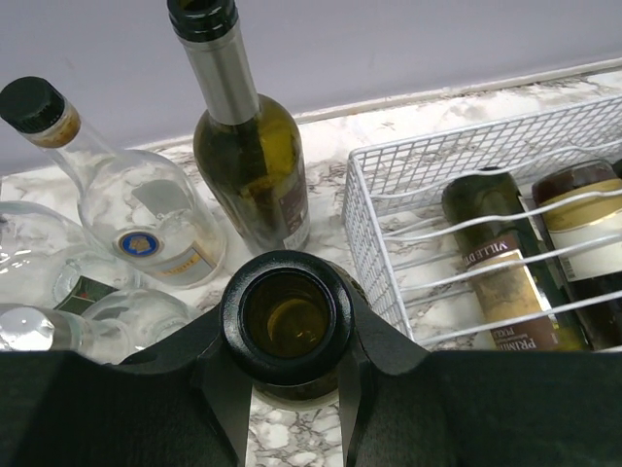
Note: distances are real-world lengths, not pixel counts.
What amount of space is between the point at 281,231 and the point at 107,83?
250 mm

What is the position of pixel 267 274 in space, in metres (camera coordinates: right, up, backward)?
(-0.011, -0.009, -0.092)

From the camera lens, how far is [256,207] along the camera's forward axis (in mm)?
274

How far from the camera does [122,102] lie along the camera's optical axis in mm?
416

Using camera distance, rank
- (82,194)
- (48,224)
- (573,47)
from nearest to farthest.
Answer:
(82,194) → (48,224) → (573,47)

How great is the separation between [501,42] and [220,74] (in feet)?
1.331

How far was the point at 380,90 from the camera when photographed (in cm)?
48.5

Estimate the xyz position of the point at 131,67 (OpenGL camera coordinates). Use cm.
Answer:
(-18.3, 17.1, -37.8)

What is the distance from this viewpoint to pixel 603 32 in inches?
18.30

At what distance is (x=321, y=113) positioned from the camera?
0.490 m

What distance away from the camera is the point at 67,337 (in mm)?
174

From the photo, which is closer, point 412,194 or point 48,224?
point 48,224

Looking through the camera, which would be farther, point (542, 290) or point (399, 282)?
point (399, 282)

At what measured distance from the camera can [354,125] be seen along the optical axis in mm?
479

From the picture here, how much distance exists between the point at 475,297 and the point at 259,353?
377 millimetres

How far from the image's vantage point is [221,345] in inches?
3.24

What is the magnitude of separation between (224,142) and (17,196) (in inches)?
15.08

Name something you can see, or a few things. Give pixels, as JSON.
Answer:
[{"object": "rack", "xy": [374, 204]}]
